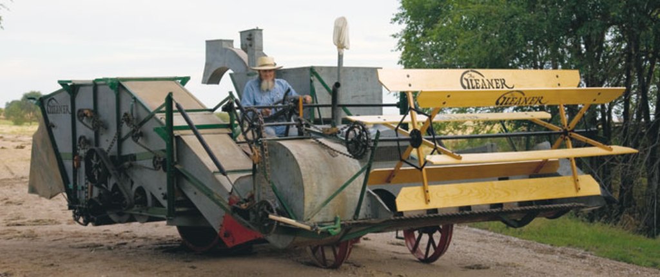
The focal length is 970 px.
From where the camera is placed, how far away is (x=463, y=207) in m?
9.55

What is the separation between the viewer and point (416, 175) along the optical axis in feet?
32.9

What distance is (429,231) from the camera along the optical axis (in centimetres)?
1145

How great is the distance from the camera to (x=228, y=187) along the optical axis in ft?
32.0

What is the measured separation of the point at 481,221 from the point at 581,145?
882cm

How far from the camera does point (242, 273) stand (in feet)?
34.1

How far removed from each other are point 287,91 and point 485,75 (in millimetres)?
2958

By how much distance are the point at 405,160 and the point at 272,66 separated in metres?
2.81

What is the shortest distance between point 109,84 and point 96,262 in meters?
2.10

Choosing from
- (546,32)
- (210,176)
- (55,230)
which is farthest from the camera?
(546,32)

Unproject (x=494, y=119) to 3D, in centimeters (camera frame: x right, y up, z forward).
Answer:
(176, 20, 1034)

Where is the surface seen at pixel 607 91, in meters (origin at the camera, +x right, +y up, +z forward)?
(2.87, 0.49, 9.98)

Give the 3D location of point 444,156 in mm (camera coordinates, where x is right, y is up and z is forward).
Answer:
(1059, -170, 8938)

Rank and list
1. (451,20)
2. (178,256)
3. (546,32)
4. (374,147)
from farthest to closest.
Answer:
(451,20) → (546,32) → (178,256) → (374,147)

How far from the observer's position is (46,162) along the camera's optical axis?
12.7 metres

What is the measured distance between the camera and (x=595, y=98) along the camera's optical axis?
1000cm

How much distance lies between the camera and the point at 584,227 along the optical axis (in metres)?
15.9

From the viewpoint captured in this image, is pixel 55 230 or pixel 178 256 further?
pixel 55 230

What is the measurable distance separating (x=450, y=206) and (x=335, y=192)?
1171 millimetres

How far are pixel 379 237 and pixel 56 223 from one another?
5.52m

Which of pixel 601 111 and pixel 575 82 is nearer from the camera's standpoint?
pixel 575 82

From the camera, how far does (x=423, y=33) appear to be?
35.0m

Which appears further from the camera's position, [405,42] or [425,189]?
[405,42]
